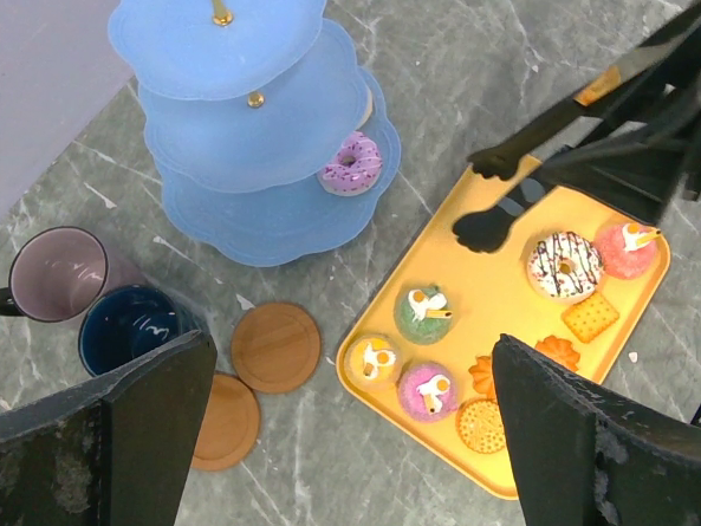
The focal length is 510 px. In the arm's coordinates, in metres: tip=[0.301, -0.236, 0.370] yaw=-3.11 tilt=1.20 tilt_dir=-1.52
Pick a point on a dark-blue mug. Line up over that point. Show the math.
Dark-blue mug: at (137, 319)
Spot straight below the gripper: (380, 416)
Offset right in the image ≈ -0.230 m
Offset up in the image ≈ 0.084 m
Image right, in the arm's axes = (cos(yaw), sin(yaw)) = (cos(-3.11), sin(-3.11)) = (-1.000, -0.032)
Image up, in the arm's axes = (-sin(yaw), cos(yaw)) = (0.032, -1.000)
Move = offset right × image right + offset up × image up = -0.230 × (-1.000, -0.032) + 0.084 × (0.032, -1.000) = (0.233, -0.077) m
New position = tip + move = (0.301, -0.236) + (0.233, -0.077) = (0.534, -0.313) m
Distance to move = √(0.233² + (-0.077)²) = 0.245 m
Lined up before moving (within 0.02 m)? 0.245 ≥ 0.02, so no
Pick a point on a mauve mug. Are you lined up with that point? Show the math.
Mauve mug: at (67, 267)
Spot straight below the gripper: (380, 416)
Offset right in the image ≈ -0.301 m
Offset up in the image ≈ 0.133 m
Image right, in the arm's axes = (cos(yaw), sin(yaw)) = (cos(-3.11), sin(-3.11)) = (-1.000, -0.032)
Image up, in the arm's axes = (-sin(yaw), cos(yaw)) = (0.032, -1.000)
Move = offset right × image right + offset up × image up = -0.301 × (-1.000, -0.032) + 0.133 × (0.032, -1.000) = (0.305, -0.123) m
New position = tip + move = (0.301, -0.236) + (0.305, -0.123) = (0.606, -0.359) m
Distance to move = √(0.305² + (-0.123)²) = 0.329 m
Lined up (within 0.02 m)? 0.329 ≥ 0.02, so no
